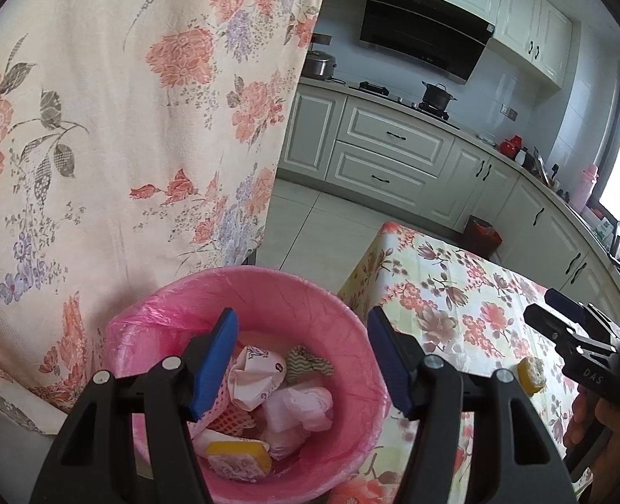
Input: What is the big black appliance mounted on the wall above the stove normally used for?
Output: It is used to draw away smoke and steam from cooking.
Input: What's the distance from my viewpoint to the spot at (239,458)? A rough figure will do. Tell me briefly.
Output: Depth: 0.20 metres.
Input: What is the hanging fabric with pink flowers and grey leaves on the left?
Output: It is a floral curtain.
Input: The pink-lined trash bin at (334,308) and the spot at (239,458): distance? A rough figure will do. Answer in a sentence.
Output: They're about 0.20 metres apart.
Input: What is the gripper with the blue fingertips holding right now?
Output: Nothing, its fingers are open.
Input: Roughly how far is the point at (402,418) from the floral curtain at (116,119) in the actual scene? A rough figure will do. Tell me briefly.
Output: Roughly 0.43 metres in a straight line.
